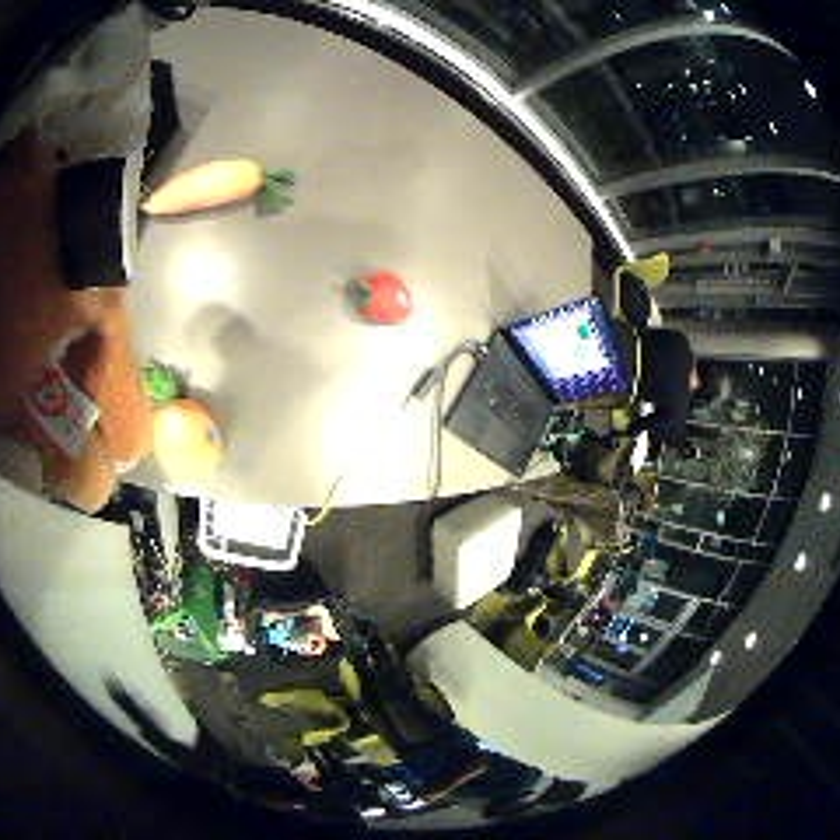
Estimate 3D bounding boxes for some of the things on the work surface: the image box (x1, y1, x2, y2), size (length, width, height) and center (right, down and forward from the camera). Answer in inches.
red tomato: [350, 270, 413, 326]; [2.7, 2.6, 2.7]; [-2.3, -7.1, 14.3] in

